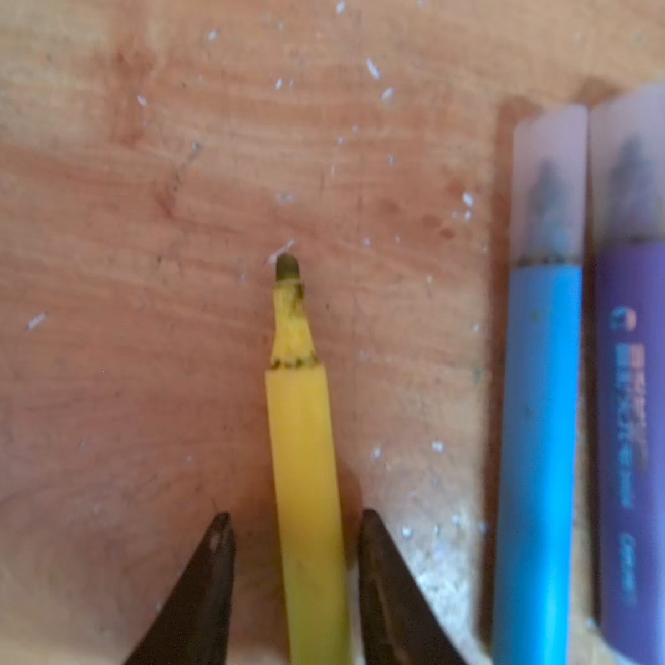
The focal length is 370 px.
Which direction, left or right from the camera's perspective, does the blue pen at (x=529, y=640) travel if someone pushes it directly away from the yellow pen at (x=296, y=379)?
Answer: right
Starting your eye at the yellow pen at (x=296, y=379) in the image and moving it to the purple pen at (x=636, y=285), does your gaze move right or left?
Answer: right
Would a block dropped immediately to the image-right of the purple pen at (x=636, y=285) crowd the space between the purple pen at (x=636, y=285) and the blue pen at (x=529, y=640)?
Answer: no
